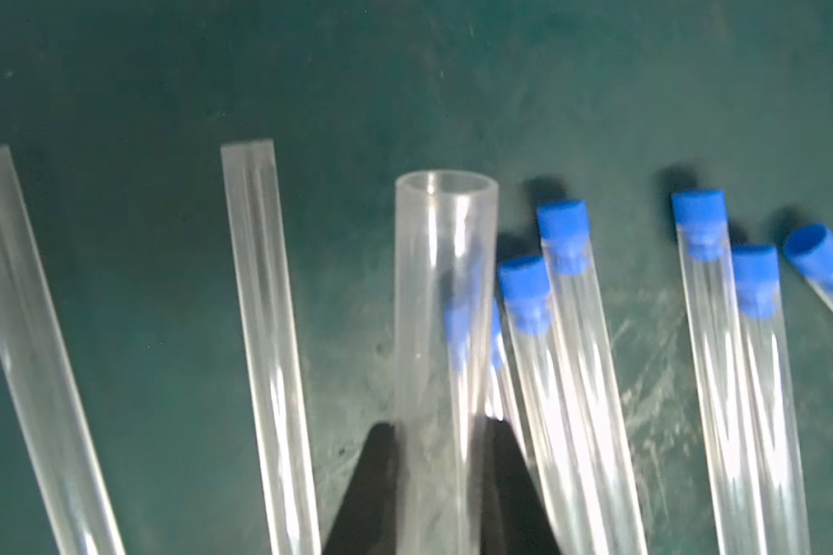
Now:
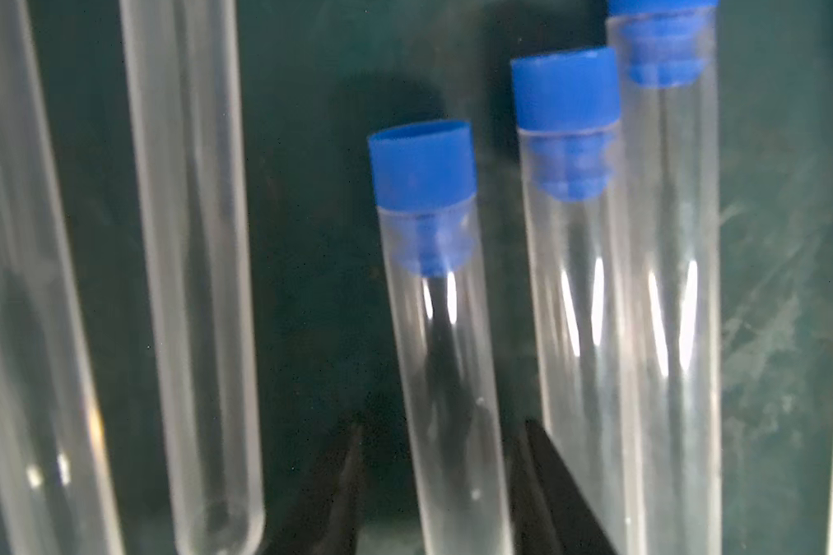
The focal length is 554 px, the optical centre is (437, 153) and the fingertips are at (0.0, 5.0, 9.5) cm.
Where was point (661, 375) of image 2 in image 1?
[600, 421]
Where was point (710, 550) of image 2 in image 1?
[635, 527]
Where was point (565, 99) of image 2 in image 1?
[524, 287]
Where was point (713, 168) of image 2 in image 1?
[602, 312]
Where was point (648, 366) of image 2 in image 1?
[591, 416]
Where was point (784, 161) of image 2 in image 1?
[650, 294]
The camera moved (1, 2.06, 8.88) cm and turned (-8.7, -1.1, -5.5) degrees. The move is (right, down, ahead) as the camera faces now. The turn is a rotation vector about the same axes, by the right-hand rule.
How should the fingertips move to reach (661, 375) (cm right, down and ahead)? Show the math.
In image 1: (600, 421)
Lens distortion: small
With the camera's turn undone = (600, 421) rotated by (8.7, 1.1, 5.5) degrees = (580, 339)
Parallax in x = 580 - 661 = -81 px
Pixels from centre = 580 - 437 = 143 px
Depth = (focal length * move right - pixels from centre * move ahead) / parallax = (554 * 1 - 143 * 8.88) / (-81) = (554 - 1269.84) / (-81) = -715.84 / (-81) = 8.8 cm
Right of the camera: about 3.6 cm
Down from the camera: about 3.3 cm
Offset = (right, down, depth) - fingertips = (3.6, 3.3, 8.8) - (0.0, 5.0, 9.5) = (3.6, -1.7, -0.7) cm
Between the fingers? no
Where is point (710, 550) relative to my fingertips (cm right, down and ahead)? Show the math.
In image 1: (635, 527)
Lens distortion: small, but non-square pixels can throw off triangulation
Depth by eye: about 10.1 cm
Right of the camera: about 5.0 cm
Down from the camera: about 6.8 cm
Offset = (right, down, depth) - fingertips = (5.0, 6.8, 10.1) - (0.0, 5.0, 9.5) = (5.0, 1.8, 0.6) cm
Between the fingers? no
